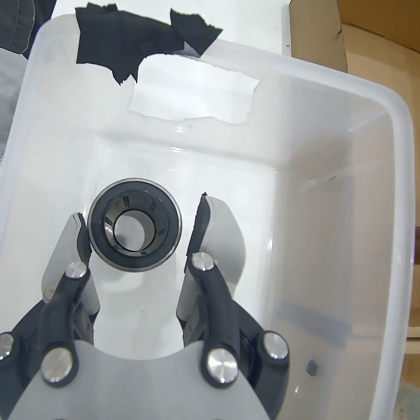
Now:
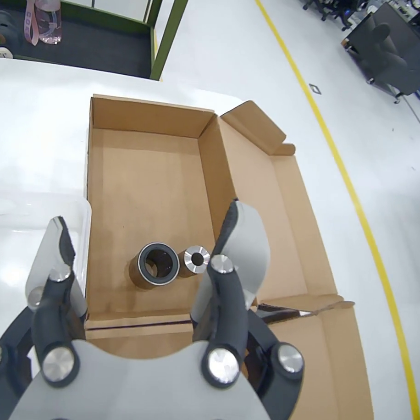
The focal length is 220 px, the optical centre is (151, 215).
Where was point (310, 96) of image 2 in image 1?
out of view
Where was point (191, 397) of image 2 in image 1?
on the gripper
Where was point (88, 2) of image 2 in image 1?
out of view
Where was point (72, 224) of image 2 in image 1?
[288, 154]
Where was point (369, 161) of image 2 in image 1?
out of view
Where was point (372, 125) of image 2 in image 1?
out of view
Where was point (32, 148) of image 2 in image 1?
hidden
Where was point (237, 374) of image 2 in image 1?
on the gripper
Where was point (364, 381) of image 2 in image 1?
out of view
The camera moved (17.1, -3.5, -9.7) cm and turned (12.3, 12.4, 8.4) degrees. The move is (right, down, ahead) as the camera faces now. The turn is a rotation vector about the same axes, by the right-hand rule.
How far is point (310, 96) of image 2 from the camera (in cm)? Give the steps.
Match in image 1: out of view, so can't triangulate
Estimated depth ≈ 180.3 cm
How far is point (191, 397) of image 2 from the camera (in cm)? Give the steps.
Match in image 1: it moves with the camera, so can't triangulate
Estimated depth ≈ 5.2 cm
